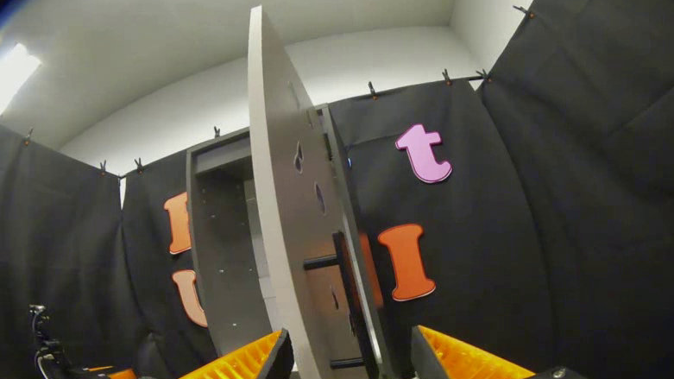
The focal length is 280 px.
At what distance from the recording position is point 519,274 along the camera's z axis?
837 mm

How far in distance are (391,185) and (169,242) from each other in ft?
3.248

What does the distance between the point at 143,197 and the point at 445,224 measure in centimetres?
132.4

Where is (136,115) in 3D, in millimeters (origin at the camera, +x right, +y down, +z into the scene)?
(-1732, -756, 1860)

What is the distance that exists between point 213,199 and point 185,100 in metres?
1.653

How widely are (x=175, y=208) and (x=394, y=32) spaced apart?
226.5cm

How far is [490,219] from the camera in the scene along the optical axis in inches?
37.51

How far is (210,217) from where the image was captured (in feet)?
2.189

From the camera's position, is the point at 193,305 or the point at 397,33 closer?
the point at 193,305

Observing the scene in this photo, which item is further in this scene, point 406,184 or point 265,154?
point 406,184

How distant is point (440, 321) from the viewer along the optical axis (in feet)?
2.939

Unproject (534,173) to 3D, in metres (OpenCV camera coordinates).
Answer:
(0.767, -0.086, 0.882)

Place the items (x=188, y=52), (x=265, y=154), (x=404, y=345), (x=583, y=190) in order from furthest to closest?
(x=188, y=52), (x=404, y=345), (x=583, y=190), (x=265, y=154)

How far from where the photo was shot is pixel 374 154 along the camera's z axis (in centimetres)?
116.3

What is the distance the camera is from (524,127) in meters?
0.913

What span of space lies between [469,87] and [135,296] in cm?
193.9

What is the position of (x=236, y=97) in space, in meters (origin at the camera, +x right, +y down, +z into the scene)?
(-0.714, -0.745, 1.792)

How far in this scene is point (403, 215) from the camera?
1064 mm

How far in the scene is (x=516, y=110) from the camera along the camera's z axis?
0.945 metres

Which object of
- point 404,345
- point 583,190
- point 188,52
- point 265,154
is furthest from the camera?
point 188,52

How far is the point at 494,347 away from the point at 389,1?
8.617 ft

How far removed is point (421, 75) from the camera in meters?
1.822

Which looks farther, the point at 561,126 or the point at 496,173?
the point at 496,173
